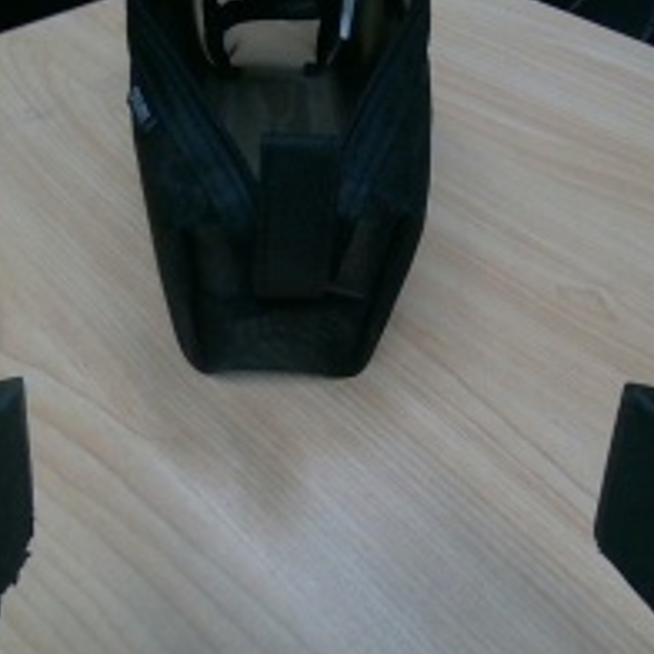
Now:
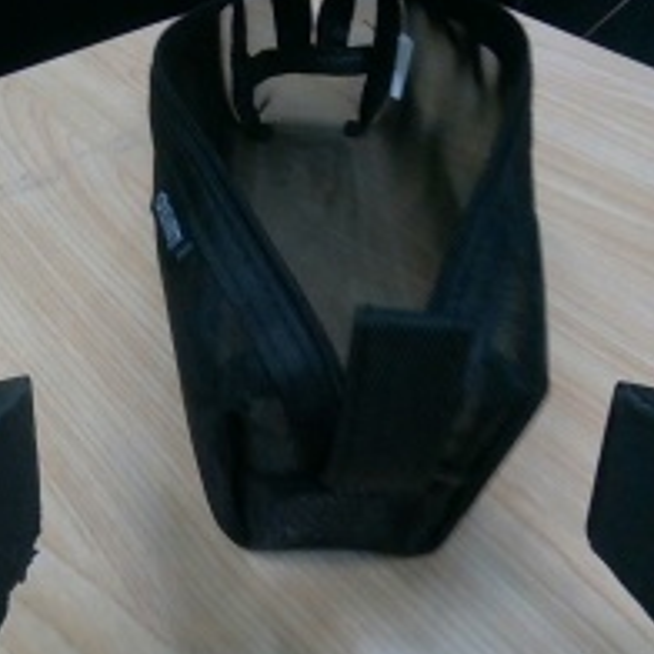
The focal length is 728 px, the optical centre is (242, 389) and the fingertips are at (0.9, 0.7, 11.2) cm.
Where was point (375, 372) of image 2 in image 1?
[276, 179]
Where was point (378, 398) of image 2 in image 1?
[280, 201]
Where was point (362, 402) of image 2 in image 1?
[270, 207]
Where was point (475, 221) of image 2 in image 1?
[371, 97]
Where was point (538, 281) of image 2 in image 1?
[421, 141]
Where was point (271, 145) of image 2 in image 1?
[240, 83]
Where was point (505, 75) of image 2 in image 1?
out of view
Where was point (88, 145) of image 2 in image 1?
[82, 85]
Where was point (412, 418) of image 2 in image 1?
[310, 222]
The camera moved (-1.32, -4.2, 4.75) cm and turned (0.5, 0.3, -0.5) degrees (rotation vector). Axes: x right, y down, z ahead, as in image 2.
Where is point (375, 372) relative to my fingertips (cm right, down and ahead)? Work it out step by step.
In image 1: (276, 179)
Lens distortion: small
Corrected for the turn = (276, 179) rotated by (-0.5, -0.3, 0.5) degrees = (274, 186)
Disparity in y = 186 - 372 = -186 px
Pixels from centre = 186 - 389 = -203 px
Depth = (focal length × move down - pixels from centre × move ahead) / disparity = (728 × (-4.2) - (-203) × 4.75) / (-186) = (-3057.6 - (-964.25)) / (-186) = -2093.35 / (-186) = 11.3 cm
Right of the camera = (x - centre x) × depth / focal length = (375 - 242) × 11.3 / 728 = 2.1 cm
Down from the camera = (y - centre y) × depth / focal length = (372 - 389) × 11.3 / 728 = -0.3 cm
From the fingertips = (right, down, depth) - fingertips = (2.1, -0.3, 11.3) - (0.9, 0.7, 11.2) = (1.2, -1.0, 0.1) cm
Between the fingers? yes
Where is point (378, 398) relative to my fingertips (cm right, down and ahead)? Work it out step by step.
In image 1: (280, 201)
Lens distortion: small
Corrected for the turn = (280, 201) rotated by (-0.5, -0.3, 0.5) degrees = (278, 208)
Disparity in y = 208 - 398 = -190 px
Pixels from centre = 208 - 389 = -181 px
Depth = (focal length × move down - pixels from centre × move ahead) / disparity = (728 × (-4.2) - (-181) × 4.75) / (-190) = (-3057.6 - (-859.75)) / (-190) = -2197.85 / (-190) = 11.6 cm
Right of the camera = (x - centre x) × depth / focal length = (378 - 242) × 11.6 / 728 = 2.2 cm
Down from the camera = (y - centre y) × depth / focal length = (398 - 389) × 11.6 / 728 = 0.1 cm
From the fingertips = (right, down, depth) - fingertips = (2.2, 0.1, 11.6) - (0.9, 0.7, 11.2) = (1.3, -0.6, 0.4) cm
Between the fingers? yes
